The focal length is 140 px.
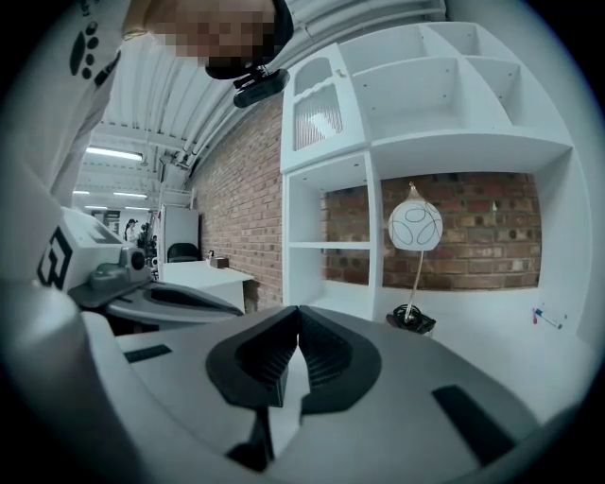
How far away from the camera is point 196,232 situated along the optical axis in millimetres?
1890

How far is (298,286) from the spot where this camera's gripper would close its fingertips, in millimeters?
419

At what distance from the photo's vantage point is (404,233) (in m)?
0.274

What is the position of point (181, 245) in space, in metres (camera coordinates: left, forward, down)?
(1.693, 1.662, 0.117)

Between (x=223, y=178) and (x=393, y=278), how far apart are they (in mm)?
1870

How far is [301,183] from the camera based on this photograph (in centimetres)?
52.5

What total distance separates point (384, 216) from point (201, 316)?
65.1 centimetres

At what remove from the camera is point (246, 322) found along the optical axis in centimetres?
7.1

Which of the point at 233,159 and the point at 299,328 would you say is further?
the point at 233,159

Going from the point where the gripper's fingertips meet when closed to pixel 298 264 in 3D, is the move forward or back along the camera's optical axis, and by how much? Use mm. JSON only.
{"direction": "forward", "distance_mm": 401}

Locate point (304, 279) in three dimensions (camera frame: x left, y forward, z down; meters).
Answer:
(-0.015, 0.539, 0.164)

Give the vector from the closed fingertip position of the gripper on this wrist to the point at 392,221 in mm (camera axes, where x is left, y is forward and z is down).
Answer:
(-224, 196, -89)

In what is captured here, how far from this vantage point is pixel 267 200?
3.306ft

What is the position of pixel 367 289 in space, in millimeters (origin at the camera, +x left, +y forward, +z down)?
(-263, 518, 209)

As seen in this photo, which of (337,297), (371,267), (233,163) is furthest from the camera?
(233,163)

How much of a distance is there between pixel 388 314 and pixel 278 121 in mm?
1398

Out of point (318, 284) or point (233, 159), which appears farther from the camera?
point (233, 159)

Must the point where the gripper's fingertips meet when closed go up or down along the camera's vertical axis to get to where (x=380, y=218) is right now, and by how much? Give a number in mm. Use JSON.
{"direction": "up", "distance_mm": 106}

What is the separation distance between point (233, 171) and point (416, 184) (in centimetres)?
158.4

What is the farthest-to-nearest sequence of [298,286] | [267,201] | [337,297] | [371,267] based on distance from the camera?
1. [267,201]
2. [337,297]
3. [298,286]
4. [371,267]

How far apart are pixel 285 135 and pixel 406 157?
0.421 metres

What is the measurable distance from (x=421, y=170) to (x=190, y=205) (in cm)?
326.6

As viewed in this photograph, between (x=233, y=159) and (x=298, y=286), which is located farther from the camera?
(x=233, y=159)

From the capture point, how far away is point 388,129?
45.5cm

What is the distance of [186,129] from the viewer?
1.685m

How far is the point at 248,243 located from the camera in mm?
1150

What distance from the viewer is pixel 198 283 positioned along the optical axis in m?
0.797
